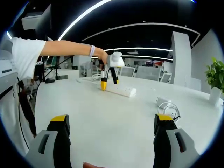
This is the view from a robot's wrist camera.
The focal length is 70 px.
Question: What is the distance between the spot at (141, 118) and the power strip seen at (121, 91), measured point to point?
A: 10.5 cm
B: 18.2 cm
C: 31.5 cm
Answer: B

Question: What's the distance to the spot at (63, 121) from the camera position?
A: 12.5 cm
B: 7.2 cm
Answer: B

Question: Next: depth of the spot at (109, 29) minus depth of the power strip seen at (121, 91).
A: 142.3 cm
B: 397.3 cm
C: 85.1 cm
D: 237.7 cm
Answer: D

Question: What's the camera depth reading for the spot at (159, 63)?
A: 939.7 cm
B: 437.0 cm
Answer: B

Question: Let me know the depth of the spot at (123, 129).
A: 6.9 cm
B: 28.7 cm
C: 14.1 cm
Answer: C

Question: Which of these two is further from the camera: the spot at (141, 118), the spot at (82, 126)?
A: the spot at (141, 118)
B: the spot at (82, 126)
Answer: A

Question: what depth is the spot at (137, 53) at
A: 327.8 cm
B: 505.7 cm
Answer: B

